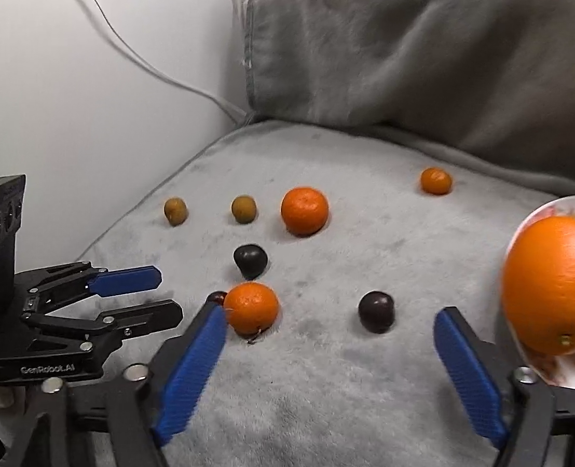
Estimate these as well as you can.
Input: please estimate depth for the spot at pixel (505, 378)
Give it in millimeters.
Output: 63
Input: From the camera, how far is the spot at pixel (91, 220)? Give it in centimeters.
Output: 36.5
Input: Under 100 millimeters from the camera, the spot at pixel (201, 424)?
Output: No
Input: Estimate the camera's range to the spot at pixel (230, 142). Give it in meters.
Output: 0.437
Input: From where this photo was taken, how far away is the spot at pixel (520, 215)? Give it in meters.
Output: 0.214
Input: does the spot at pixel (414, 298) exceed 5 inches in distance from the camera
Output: Yes
